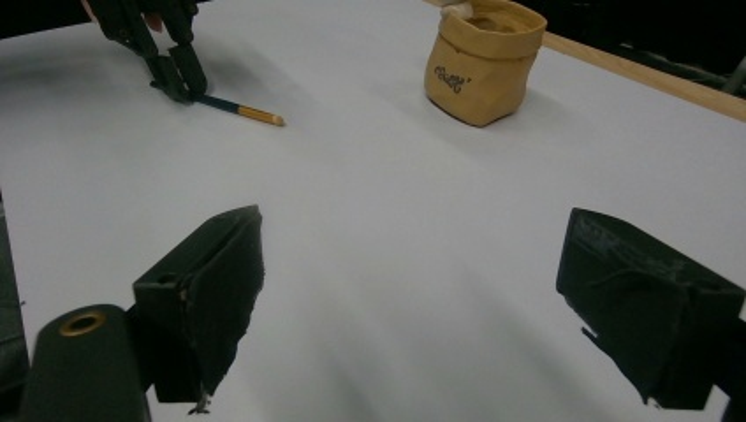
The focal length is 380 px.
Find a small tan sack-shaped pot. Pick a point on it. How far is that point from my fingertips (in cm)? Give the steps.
Where the fingertips would meet: at (402, 240), depth ≈ 11.2 cm
Small tan sack-shaped pot: at (482, 57), depth ≈ 27.4 cm
Ahead = object depth − fingertip depth = 27.4 − 11.2 = 16.2 cm
Right of the fingertips ≈ 7.1 cm
Down from the fingertips ≈ -12.0 cm
Straight-line distance = √(ahead² + right² + down²) = √(16.2² + 7.1² + (-12.0)²) = 21.4 cm
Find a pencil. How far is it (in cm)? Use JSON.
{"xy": [220, 104], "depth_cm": 32.9}
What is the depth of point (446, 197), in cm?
25.6
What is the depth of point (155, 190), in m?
0.259
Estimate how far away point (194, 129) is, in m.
0.310
